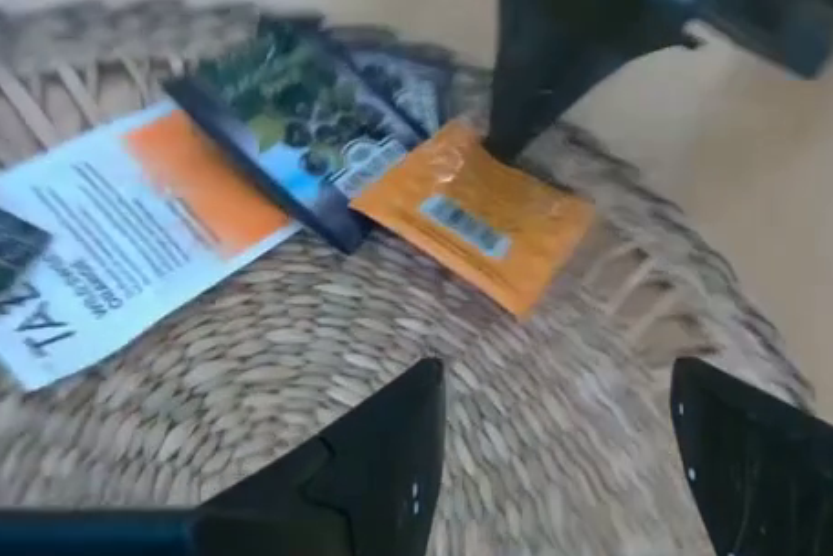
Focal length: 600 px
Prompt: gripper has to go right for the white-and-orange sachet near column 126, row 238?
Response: No.

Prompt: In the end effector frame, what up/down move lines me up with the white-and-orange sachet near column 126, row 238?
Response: Up by 10 mm.

